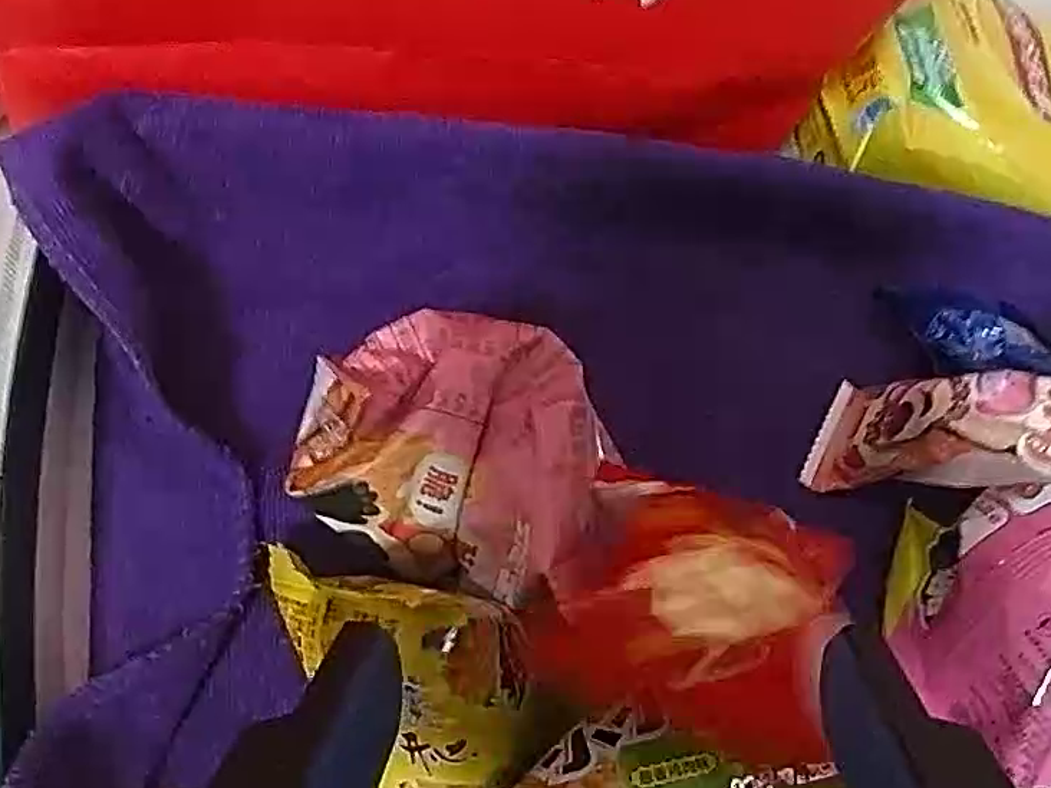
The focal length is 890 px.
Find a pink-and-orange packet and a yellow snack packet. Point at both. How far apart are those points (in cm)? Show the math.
Pink-and-orange packet: at (455, 454), depth ≈ 15.7 cm
Yellow snack packet: at (427, 712), depth ≈ 13.7 cm
Gap across the image ≈ 4.2 cm
Depth gap = 15.7 - 13.7 = 2.0 cm
Distance = √(gap across the image² + depth gap²) = √(4.2² + 2.0²) = 4.7 cm
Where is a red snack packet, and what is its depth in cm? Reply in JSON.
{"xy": [699, 612], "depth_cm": 13.1}
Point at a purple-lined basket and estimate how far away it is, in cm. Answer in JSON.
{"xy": [484, 224], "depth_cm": 22.6}
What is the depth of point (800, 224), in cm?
25.5
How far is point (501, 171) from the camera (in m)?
0.218
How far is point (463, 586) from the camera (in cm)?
15.1
